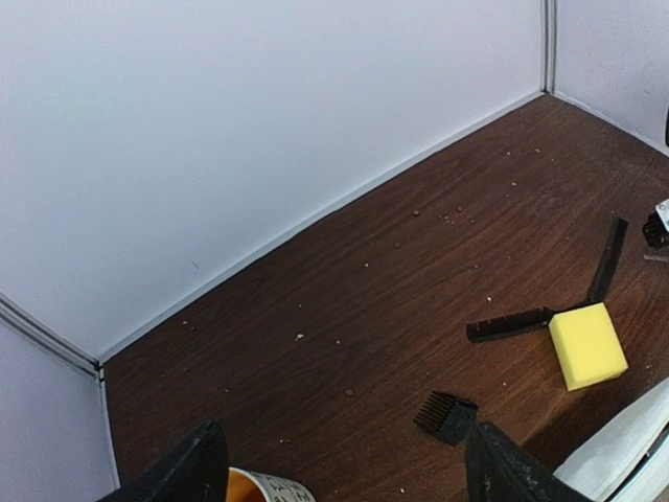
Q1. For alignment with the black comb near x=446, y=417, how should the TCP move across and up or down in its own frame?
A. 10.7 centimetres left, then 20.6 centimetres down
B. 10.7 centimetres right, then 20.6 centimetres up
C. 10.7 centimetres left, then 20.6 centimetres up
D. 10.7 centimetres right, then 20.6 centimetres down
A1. D

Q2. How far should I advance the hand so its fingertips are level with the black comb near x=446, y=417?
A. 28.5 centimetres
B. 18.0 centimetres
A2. B

